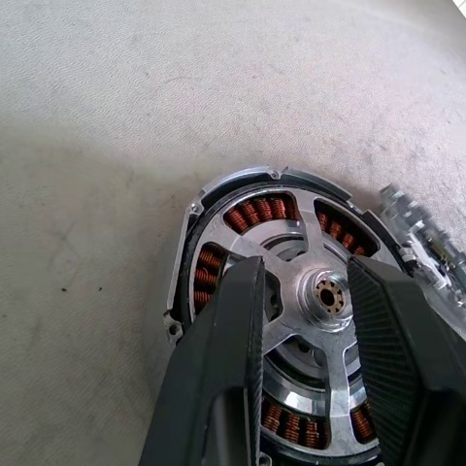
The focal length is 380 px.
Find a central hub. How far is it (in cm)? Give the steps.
Location: (324, 290)
Edges: (320, 270), (329, 331)
Span in the image = sqrt((329 - 320)^2 + (331 - 270)^2) = 62 px
True span: about 1.9 cm
Distance from the camera = focal length * true span / span in the image = 380 * 1.9 / 62 = 11.6 cm
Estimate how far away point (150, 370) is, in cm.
9.5
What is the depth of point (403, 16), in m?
0.349
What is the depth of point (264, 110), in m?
0.176
